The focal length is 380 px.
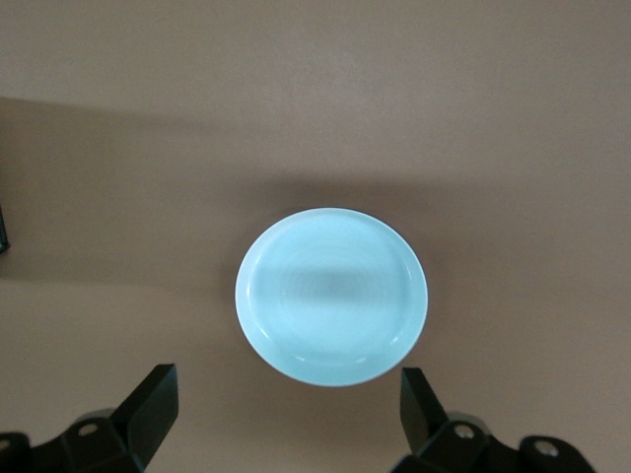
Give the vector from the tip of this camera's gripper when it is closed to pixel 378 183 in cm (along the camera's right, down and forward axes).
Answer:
(6.6, -11.0, 19.0)

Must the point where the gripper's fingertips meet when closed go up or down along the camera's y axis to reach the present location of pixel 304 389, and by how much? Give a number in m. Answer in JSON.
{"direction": "down", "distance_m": 0.106}

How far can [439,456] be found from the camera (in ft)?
0.31

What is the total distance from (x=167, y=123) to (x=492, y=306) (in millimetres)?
359

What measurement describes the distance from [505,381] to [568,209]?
18.6 centimetres

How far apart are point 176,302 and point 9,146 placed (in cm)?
22.3

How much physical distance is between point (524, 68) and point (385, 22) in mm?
123

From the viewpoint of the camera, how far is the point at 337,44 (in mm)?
326

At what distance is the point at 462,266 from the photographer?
36.7 cm

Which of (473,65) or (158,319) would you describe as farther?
(158,319)

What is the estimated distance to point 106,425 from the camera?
0.11 metres

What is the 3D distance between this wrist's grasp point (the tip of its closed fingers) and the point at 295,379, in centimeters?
26.8

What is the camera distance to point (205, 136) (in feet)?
1.16

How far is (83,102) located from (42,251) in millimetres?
163

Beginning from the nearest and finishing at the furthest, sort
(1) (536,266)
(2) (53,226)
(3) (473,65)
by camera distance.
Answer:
(3) (473,65), (1) (536,266), (2) (53,226)

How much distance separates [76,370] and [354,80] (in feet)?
1.42

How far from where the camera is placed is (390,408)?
413 millimetres

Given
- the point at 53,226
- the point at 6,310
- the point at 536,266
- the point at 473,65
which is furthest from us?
the point at 6,310

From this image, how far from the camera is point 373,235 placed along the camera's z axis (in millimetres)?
362

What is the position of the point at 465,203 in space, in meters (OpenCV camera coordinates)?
(0.137, -0.032, 0.352)

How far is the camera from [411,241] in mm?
366

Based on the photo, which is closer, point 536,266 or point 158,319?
point 536,266

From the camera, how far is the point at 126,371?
42.7cm

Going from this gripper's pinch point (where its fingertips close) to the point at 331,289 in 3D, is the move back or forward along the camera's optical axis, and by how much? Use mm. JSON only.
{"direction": "forward", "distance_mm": 217}

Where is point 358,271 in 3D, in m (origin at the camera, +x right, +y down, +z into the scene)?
(0.039, 0.033, 0.374)

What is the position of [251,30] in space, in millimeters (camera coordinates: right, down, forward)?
(-57, -180, 328)

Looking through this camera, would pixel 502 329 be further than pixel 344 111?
Yes
